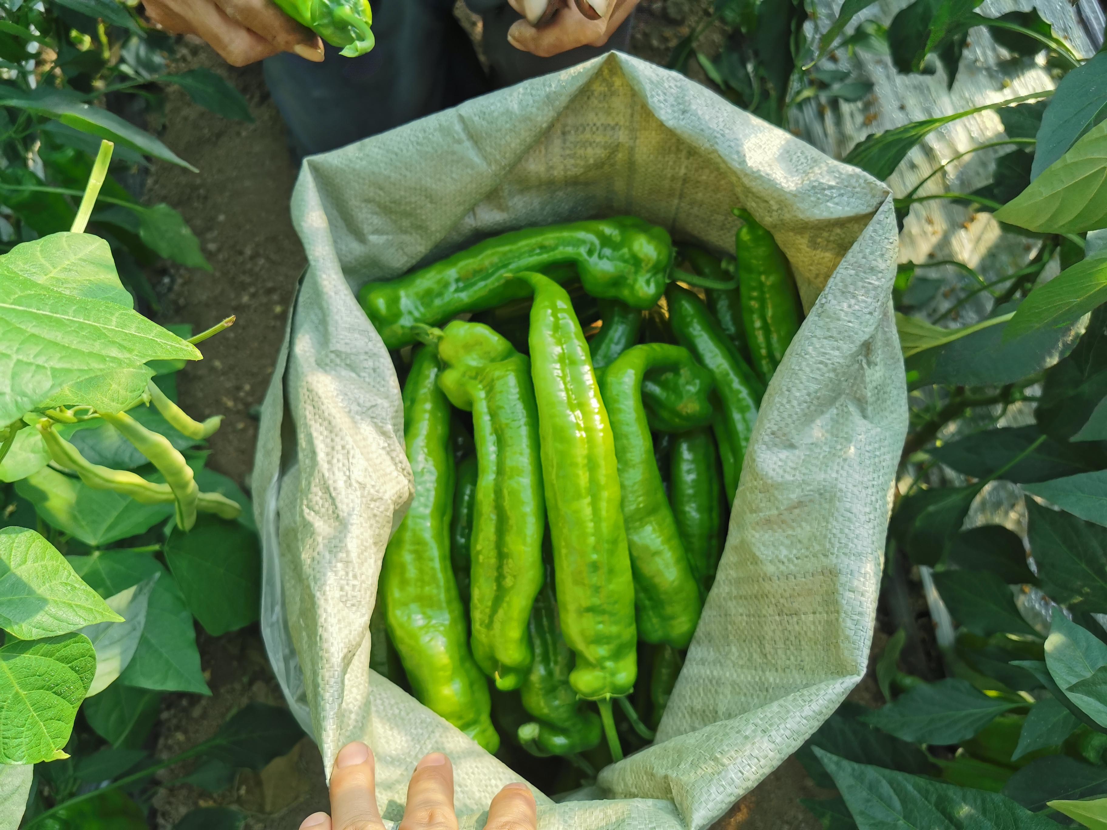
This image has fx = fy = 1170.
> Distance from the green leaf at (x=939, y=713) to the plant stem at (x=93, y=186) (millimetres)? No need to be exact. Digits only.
488
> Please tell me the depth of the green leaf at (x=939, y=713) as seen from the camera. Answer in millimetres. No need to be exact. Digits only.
614
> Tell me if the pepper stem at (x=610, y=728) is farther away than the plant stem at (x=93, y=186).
yes
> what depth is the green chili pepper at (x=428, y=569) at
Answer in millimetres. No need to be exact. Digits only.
604
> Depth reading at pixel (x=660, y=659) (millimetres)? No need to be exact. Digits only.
649
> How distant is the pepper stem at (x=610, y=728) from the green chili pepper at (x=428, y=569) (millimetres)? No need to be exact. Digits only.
126
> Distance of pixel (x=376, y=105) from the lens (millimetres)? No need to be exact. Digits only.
730
